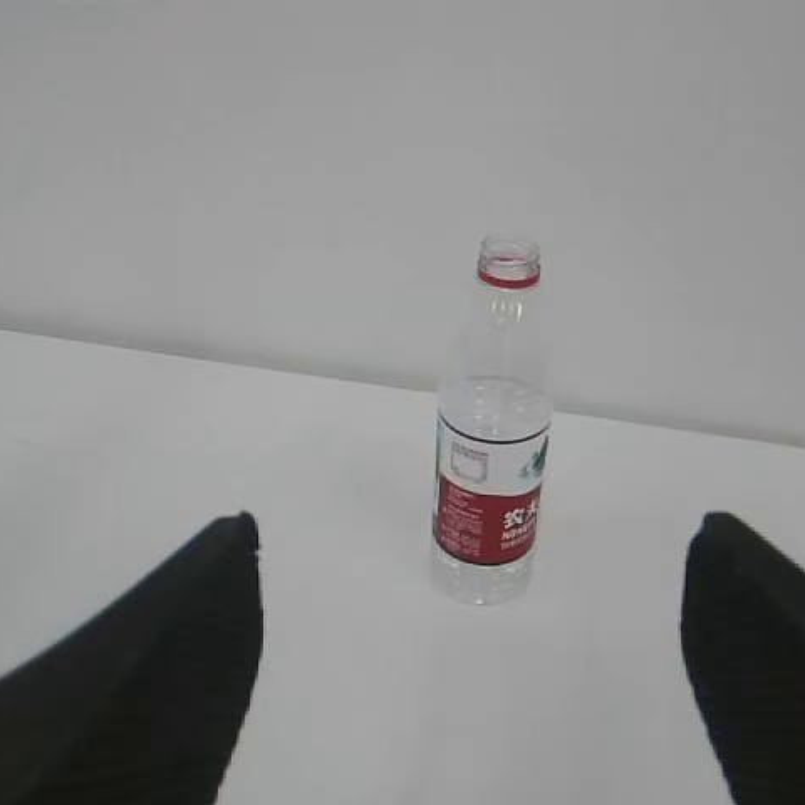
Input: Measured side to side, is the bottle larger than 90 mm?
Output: no
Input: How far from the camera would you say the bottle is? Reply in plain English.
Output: The camera sees the bottle at a depth of 419 mm.
